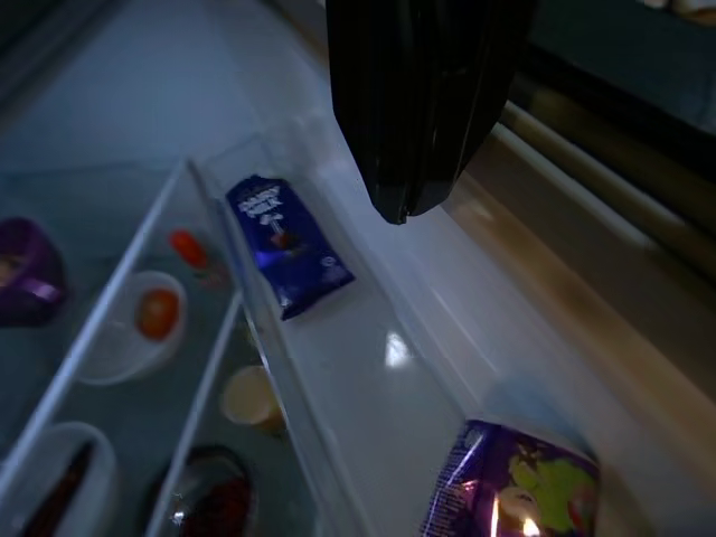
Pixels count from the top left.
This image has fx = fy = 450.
Judging by eye, the point at (379, 190) is 8.7 centimetres from the camera.
The point at (379, 190) lies at a distance from the point at (370, 100) of about 2.0 centimetres.
Between the point at (387, 125) and the point at (482, 75), the distance is 1.6 centimetres.
The camera's distance to the point at (387, 125) comes out to 7.3 centimetres.
The point at (441, 74) lies at roughly 6.5 centimetres from the camera.
Looking through the camera, the point at (370, 100) is about 7.0 centimetres away.
